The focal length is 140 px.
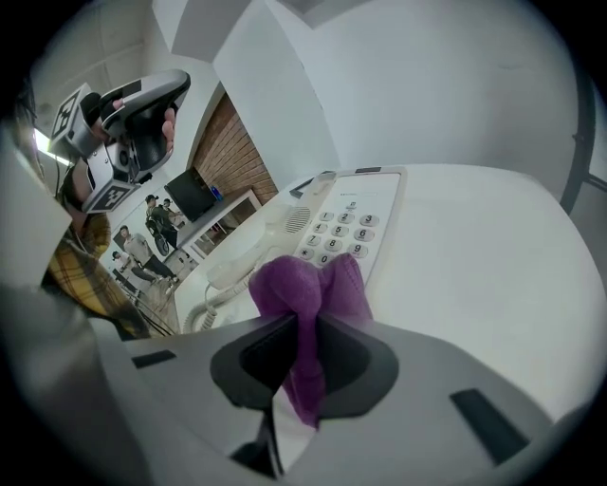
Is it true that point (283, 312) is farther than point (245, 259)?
No

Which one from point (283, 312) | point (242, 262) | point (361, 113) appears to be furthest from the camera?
point (361, 113)

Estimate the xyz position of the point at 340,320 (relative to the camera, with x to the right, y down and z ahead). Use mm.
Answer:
(22, 52, 85)

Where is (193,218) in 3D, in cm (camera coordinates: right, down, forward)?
(-125.1, -24.3, 132.5)

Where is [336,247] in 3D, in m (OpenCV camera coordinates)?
(0.031, 0.007, 0.150)

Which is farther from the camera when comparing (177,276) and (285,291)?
(177,276)

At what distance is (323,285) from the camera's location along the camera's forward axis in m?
0.111

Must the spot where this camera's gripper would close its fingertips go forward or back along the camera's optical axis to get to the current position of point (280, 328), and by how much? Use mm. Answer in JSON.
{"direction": "back", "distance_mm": 29}

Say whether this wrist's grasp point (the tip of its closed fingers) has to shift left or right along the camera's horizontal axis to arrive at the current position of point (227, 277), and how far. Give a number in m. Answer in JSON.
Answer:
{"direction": "left", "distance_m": 0.118}

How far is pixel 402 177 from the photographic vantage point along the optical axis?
0.502 ft

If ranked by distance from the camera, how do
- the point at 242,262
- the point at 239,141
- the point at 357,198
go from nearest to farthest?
the point at 357,198 → the point at 242,262 → the point at 239,141

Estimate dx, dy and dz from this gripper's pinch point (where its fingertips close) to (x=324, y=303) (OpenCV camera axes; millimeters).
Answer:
(21, -4, 1)

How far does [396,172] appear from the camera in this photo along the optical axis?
16.0 centimetres

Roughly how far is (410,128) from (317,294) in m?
0.436

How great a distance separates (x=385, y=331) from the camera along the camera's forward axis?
0.212 ft

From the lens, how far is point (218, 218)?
107.3cm

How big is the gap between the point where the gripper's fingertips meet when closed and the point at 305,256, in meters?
0.067

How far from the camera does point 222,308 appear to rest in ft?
0.658

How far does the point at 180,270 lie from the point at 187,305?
372.3 centimetres

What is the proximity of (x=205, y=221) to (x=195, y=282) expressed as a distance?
3.303 ft

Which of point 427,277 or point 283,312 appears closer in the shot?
point 283,312

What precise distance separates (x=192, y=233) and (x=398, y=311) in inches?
51.10

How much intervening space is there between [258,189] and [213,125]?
2.295ft

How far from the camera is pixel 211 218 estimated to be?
1039 millimetres

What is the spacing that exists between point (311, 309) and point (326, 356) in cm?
3.6

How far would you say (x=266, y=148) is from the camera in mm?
580

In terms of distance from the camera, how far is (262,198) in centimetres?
132.6
